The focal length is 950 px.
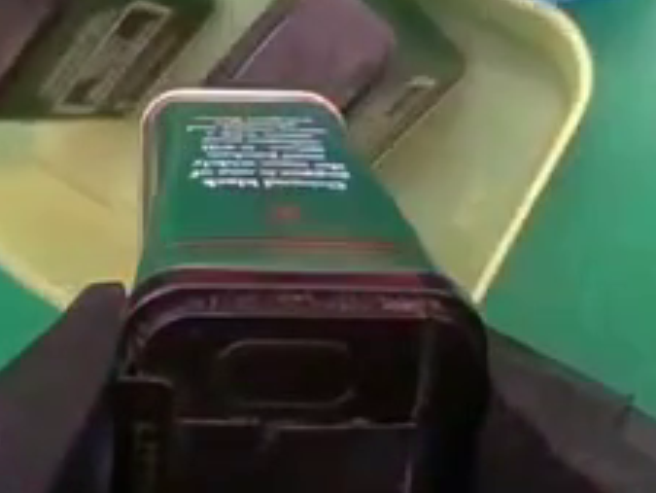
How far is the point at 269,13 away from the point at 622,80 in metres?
0.11

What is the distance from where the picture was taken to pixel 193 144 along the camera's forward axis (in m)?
0.12

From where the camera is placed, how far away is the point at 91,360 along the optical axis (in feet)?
0.27

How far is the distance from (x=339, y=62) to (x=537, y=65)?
8.9cm

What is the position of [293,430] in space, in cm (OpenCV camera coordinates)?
(-0.3, 1.6, 8.3)

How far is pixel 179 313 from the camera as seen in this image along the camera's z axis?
0.258ft

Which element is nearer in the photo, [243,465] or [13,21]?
[243,465]

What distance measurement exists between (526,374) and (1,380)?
0.148 feet

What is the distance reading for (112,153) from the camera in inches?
13.17

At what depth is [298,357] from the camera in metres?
0.08

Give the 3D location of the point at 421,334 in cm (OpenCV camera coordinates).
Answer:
(0.7, 0.7, 8.2)

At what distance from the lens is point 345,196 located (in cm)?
10.7

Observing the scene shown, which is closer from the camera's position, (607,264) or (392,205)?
(392,205)

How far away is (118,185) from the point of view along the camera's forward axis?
0.34 m

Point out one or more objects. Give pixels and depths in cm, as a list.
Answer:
- yellow tray (100, 191): 33.3 cm
- dark grey box (310, 42): 21.5 cm

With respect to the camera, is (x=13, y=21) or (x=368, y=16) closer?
(x=368, y=16)

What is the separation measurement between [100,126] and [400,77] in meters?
0.14

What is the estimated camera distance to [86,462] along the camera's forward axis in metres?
0.07
